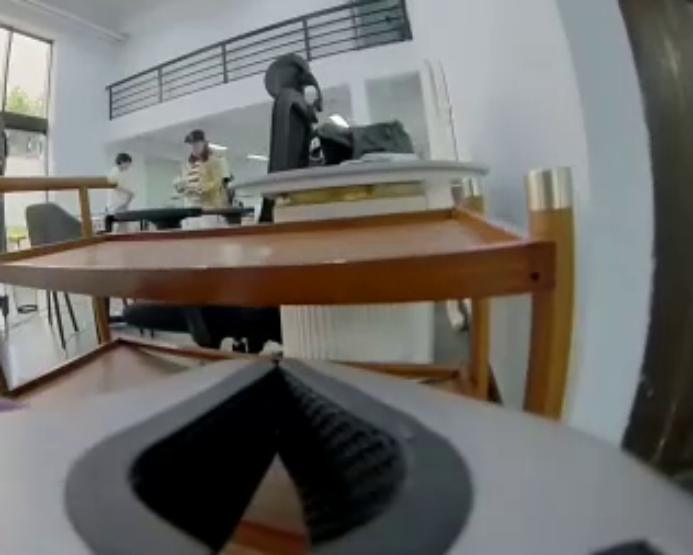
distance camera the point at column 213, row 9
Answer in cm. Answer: around 341 cm
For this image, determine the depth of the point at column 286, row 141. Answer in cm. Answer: around 68 cm
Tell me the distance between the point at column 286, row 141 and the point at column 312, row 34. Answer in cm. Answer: around 368 cm
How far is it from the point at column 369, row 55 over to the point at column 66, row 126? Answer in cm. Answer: around 440 cm
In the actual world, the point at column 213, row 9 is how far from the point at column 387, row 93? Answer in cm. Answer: around 282 cm
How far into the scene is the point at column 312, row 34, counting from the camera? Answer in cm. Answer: around 329 cm
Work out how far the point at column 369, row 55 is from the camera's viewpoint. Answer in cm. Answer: around 316 cm
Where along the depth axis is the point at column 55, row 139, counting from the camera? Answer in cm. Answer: around 327 cm
